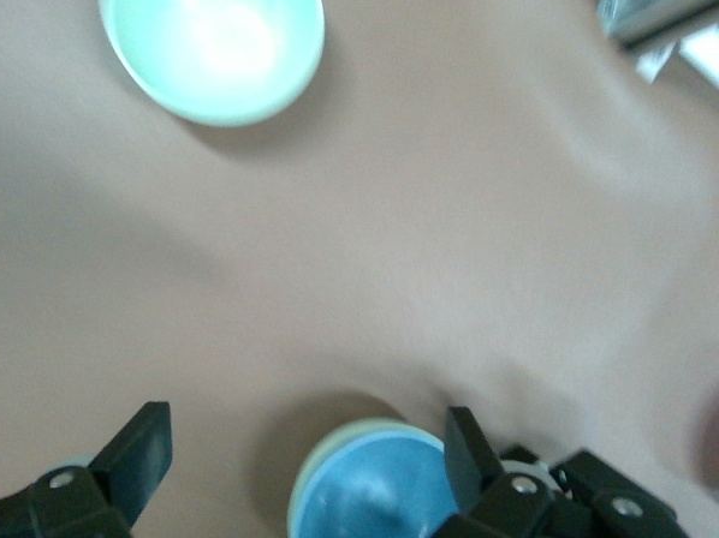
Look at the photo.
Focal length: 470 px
In the wrist camera view, aligning the jaws with the blue bowl located at [373, 480] takes a move of 0.038 m to the right and 0.132 m down.
Measured sideways from the fingers, the position of the green bowl located at [220, 39] is 0.076 m to the left.
Ignoring sideways offset, the blue bowl located at [373, 480] is ahead of the fingertips along the approach axis by 0.189 m.
The axial distance from the jaws to the green bowl located at [220, 39] is 0.195 m.
In the gripper's frame, the green bowl located at [220, 39]'s up/down displacement from the approach line is 0.205 m up.
